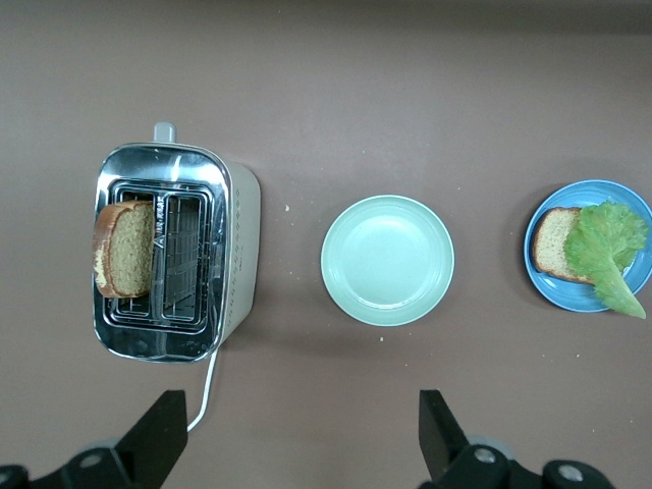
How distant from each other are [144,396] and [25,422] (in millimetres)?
210

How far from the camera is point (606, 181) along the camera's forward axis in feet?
1.887

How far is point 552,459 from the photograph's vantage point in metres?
0.642

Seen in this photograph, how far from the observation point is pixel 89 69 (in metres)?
0.595

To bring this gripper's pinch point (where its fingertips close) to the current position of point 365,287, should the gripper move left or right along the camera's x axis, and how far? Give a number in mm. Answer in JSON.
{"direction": "right", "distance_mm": 65}

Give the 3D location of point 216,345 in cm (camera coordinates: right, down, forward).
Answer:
(-13.0, 11.2, 45.4)

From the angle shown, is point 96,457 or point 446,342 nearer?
point 96,457

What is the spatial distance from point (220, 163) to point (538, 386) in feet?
1.929

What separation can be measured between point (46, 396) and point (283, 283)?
0.447m

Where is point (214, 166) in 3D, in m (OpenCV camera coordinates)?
(-0.124, -0.089, 0.426)

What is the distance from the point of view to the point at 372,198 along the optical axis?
1.900ft

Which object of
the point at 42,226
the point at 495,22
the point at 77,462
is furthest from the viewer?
the point at 42,226

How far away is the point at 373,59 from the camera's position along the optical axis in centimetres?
58.5

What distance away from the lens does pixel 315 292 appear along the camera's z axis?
2.043 ft

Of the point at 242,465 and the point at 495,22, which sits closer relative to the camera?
the point at 495,22

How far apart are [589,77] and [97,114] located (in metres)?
0.745

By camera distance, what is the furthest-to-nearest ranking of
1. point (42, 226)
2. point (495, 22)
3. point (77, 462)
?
point (42, 226)
point (495, 22)
point (77, 462)

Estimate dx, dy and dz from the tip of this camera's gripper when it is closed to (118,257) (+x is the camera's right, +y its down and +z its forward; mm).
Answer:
(-208, -54, 242)

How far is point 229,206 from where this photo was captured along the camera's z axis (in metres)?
0.434

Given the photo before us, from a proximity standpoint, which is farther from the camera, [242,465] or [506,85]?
[242,465]

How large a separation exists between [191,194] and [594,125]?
0.584 metres

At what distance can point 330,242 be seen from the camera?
0.595 meters

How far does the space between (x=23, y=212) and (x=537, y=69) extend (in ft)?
2.696

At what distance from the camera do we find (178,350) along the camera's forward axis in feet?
1.466

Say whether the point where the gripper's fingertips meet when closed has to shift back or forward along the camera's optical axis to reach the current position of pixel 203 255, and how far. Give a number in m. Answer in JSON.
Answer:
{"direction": "forward", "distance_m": 0.270}

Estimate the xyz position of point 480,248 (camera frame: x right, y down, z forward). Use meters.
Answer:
(0.233, -0.002, 0.610)

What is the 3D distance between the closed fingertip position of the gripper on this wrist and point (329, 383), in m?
0.499
